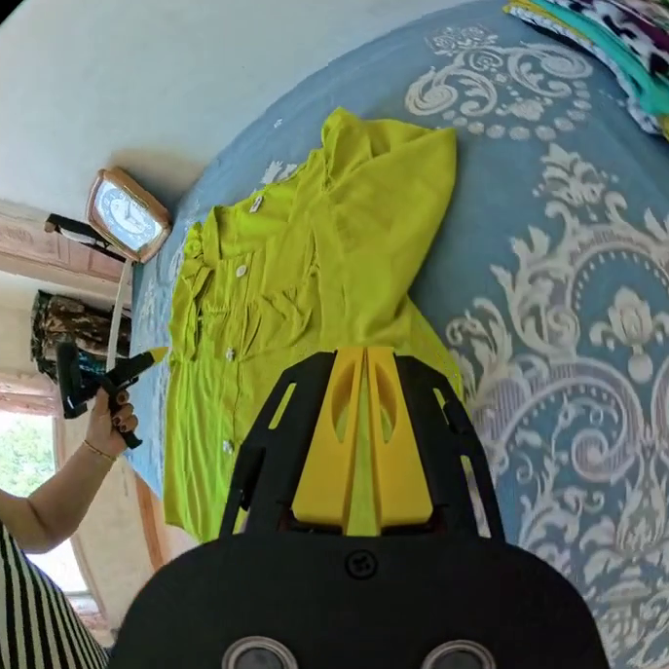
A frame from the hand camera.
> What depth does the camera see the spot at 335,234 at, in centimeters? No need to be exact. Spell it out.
Twenty-eight centimetres
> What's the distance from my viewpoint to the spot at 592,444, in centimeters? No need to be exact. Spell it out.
Twelve centimetres
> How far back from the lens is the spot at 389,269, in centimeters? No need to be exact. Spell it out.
Twenty-three centimetres
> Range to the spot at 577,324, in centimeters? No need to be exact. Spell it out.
Fourteen centimetres
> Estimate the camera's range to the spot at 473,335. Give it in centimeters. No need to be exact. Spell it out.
Nineteen centimetres
